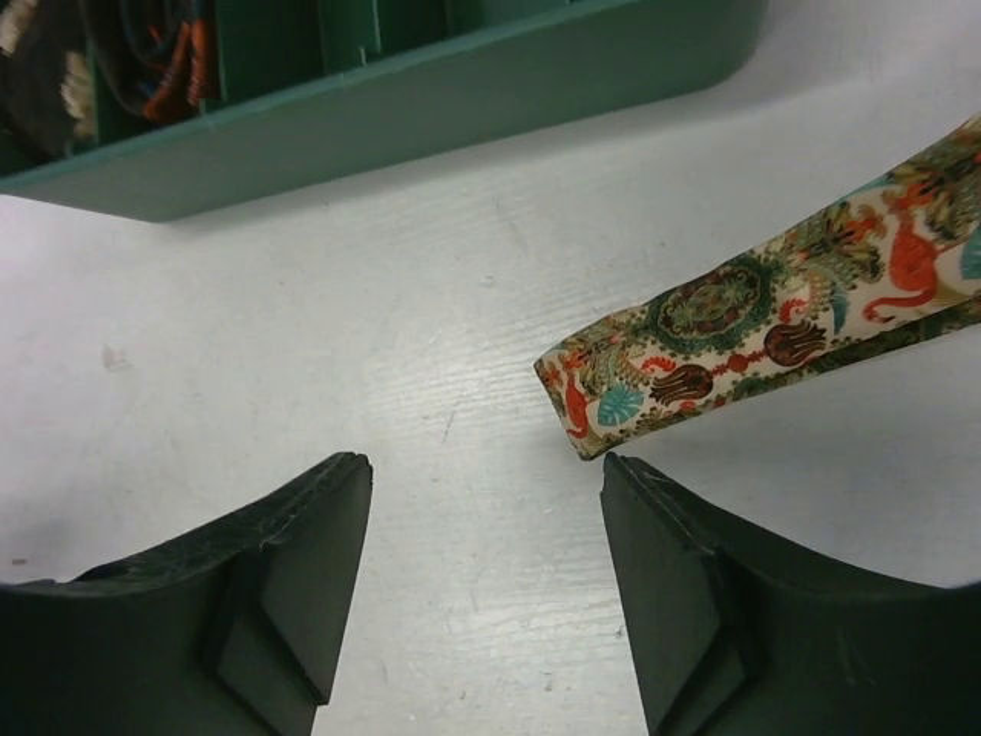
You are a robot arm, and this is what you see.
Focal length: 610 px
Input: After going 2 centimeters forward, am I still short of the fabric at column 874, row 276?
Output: Yes.
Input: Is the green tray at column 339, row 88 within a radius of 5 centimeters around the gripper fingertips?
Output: No.
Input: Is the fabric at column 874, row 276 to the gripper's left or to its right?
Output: Right.
